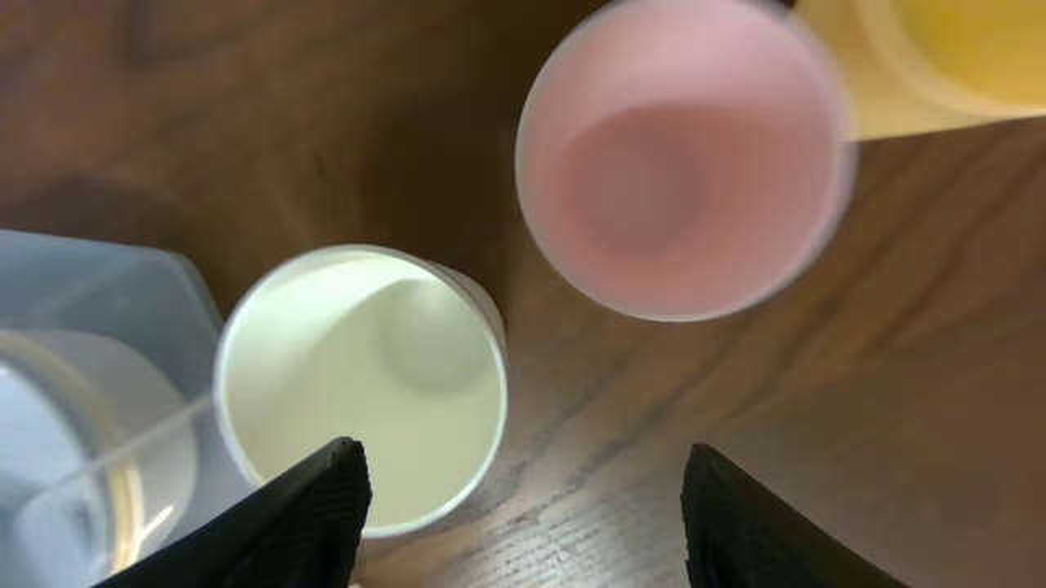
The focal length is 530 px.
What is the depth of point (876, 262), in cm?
20.1
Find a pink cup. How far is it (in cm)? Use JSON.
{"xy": [683, 154], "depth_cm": 20.0}
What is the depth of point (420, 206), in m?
0.217
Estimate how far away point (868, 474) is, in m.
0.208
